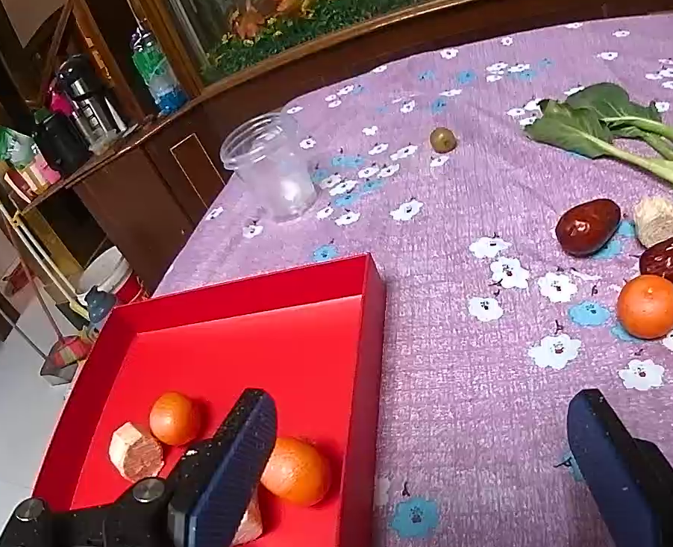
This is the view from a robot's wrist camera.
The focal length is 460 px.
**Question:** How far would I have to move to get from the surface at (330, 30) to the red tray near (306, 336) in a straight line? No need to be exact.
**Answer:** 1.2 metres

**Question:** Compare the red tray near (306, 336) with the surface at (422, 377): which one is closer to the camera?
**Answer:** the surface at (422, 377)

**Question:** Does the surface at (76, 149) lie farther from the camera than the surface at (330, 30)? Write 1 for yes and 0 for no.
**Answer:** 1

